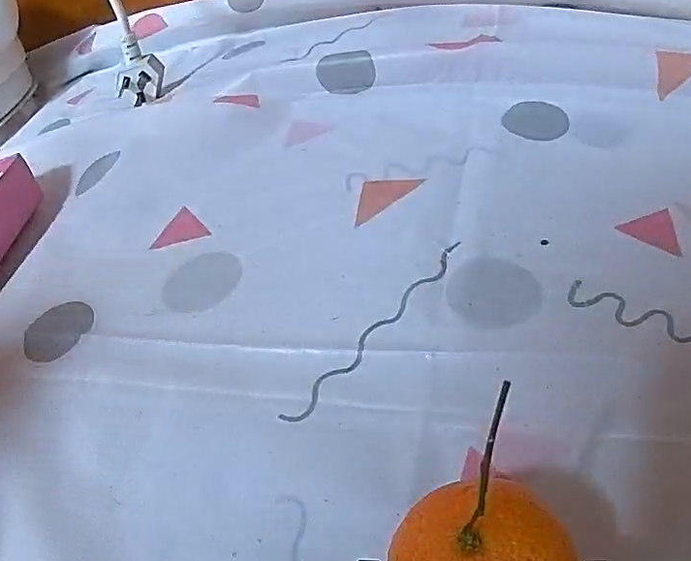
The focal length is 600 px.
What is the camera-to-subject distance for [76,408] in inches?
7.17

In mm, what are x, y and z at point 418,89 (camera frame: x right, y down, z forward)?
(32, -97, 290)

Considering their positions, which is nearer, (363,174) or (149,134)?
(363,174)

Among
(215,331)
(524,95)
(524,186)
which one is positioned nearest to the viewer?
(215,331)

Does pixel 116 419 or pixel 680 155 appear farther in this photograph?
pixel 680 155

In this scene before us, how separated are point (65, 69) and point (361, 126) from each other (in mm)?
349

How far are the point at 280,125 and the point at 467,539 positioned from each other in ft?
0.782

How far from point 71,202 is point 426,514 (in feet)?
0.838

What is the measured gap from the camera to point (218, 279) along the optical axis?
8.47 inches

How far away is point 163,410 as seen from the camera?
0.570 feet

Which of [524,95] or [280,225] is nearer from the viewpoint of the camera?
[280,225]

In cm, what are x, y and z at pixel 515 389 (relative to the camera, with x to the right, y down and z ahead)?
(4.6, 3.0, 15.7)

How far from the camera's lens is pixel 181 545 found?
139mm

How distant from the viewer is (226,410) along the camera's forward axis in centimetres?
16.9

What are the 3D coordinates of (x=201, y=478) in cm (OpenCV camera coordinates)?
(-4.1, 5.1, 15.4)

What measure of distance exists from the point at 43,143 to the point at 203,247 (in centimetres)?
19.3

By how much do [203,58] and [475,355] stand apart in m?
0.343

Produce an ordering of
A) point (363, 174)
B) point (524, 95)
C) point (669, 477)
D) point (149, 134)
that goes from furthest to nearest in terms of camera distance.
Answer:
point (149, 134), point (524, 95), point (363, 174), point (669, 477)

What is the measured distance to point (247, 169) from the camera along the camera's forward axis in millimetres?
270

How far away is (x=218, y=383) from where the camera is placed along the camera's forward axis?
0.178 meters

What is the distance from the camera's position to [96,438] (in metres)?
0.171

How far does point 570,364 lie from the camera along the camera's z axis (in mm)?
160

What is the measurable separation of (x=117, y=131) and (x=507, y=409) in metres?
0.271
